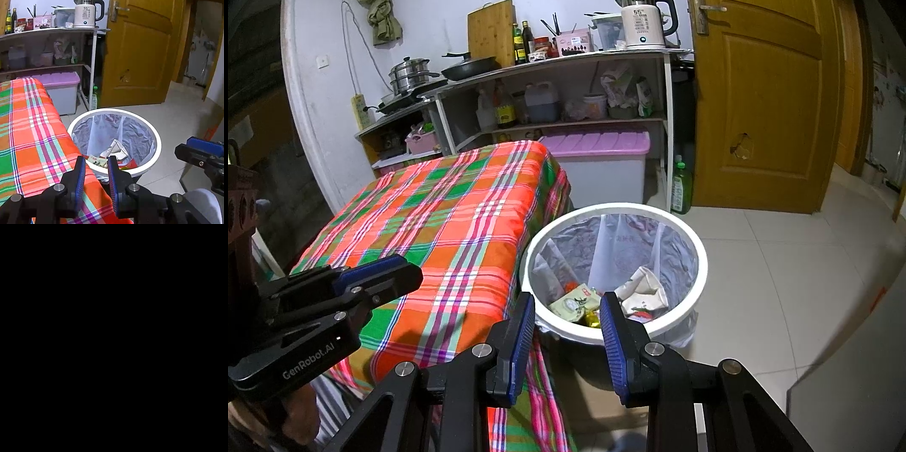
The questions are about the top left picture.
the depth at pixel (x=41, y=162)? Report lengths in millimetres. Around 200 mm
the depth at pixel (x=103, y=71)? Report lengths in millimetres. Around 1160 mm
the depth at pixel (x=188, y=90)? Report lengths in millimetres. Around 2398 mm
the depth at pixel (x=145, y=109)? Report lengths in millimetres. Around 1474 mm
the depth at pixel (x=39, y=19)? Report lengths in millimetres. Around 792 mm
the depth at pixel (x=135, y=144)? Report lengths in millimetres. Around 461 mm
